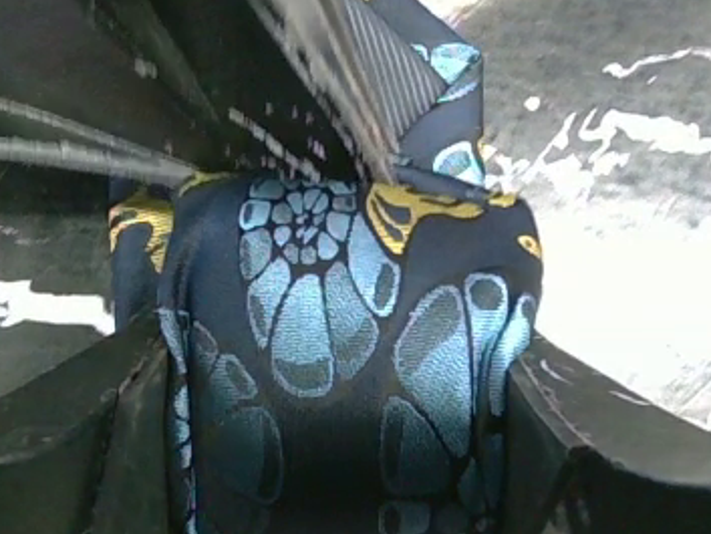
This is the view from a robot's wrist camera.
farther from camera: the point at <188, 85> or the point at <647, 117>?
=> The point at <647, 117>.
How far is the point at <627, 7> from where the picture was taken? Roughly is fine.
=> The depth is 17 cm.
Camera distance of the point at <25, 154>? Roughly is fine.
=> The camera is 12 cm from the point at <25, 154>.
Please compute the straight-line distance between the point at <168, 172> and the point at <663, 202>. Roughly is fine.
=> Around 10 cm, point to point.
